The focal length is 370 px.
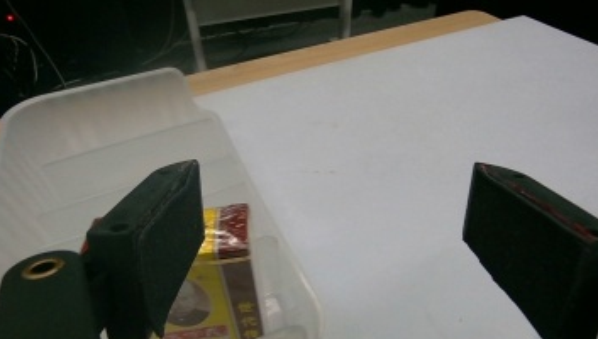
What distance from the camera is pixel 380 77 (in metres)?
0.45

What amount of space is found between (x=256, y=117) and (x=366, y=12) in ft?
6.28

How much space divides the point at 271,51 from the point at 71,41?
2.817ft

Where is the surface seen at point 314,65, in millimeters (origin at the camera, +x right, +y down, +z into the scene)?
(21, -145, 508)

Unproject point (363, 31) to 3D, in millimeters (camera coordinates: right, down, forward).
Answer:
(344, -739, 1951)

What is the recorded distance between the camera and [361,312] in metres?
0.24

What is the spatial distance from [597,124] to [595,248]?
1.339 feet

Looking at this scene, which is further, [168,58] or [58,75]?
[168,58]

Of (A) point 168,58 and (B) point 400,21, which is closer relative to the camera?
(A) point 168,58

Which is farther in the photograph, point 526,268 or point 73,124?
point 73,124

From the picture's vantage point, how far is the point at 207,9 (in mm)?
1437

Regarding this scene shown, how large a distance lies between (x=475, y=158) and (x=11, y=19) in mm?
1697

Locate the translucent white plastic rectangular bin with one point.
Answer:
(99, 141)

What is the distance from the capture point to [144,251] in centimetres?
6.8

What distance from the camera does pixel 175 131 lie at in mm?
283

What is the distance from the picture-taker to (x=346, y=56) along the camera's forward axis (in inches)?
20.74

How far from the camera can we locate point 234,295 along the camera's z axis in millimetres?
142

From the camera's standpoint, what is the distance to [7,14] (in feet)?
4.40
